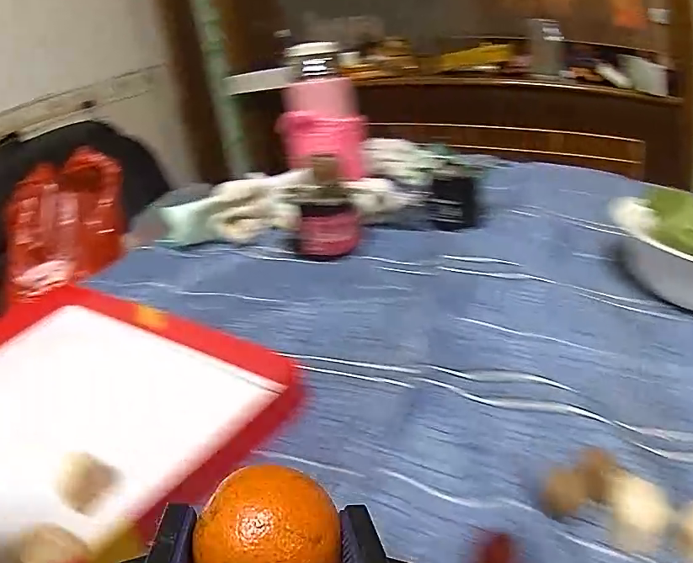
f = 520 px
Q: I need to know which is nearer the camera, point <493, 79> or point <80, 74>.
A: Should be point <493, 79>.
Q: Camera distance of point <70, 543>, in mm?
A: It's about 180 mm away.
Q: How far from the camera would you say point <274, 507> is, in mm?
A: Approximately 94 mm.
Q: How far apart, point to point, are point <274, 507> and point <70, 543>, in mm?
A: It comes to 150 mm.
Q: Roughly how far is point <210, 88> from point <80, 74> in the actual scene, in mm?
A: It comes to 449 mm.
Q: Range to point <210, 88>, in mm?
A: I'd estimate 1687 mm.
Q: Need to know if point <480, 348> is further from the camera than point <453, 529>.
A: Yep.
